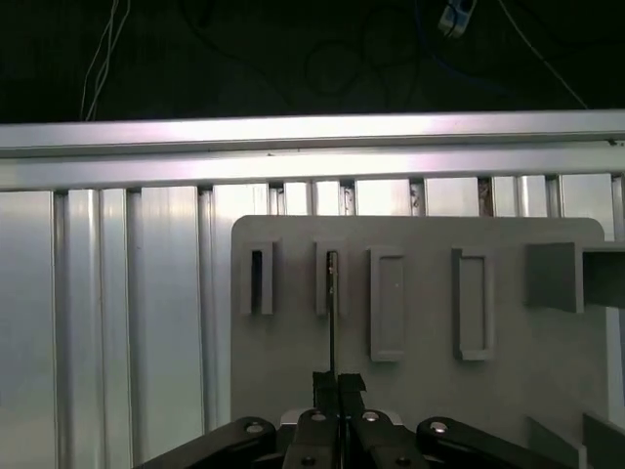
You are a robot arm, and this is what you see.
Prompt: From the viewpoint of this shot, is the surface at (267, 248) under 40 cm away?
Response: yes

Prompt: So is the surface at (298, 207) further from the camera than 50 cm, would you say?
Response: no

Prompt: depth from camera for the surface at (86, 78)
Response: The surface at (86, 78) sits about 104.7 cm away.

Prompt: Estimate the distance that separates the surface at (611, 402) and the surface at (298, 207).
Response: Somewhere around 21.0 cm.

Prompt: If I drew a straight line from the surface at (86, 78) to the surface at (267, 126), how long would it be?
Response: ~108.5 cm

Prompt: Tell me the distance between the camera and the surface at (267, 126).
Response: The surface at (267, 126) sits about 21.8 cm away.

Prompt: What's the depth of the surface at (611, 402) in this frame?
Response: 21.8 cm.

